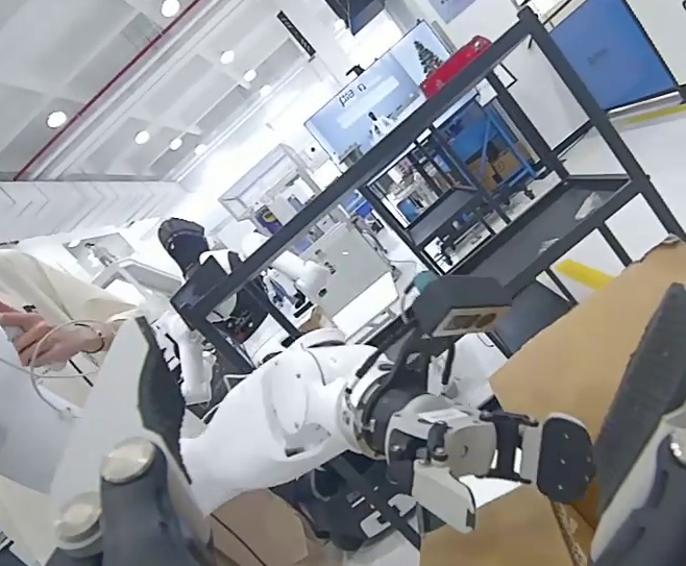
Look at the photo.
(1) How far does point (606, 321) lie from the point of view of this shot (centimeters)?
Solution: ~43.8 centimeters
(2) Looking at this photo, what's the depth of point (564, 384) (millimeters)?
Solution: ~436 millimeters
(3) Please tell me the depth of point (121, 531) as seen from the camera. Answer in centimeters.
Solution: ~7.7 centimeters
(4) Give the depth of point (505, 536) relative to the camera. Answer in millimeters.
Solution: ~373 millimeters
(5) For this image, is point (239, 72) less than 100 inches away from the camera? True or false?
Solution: False
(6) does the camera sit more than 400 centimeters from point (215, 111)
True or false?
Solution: True
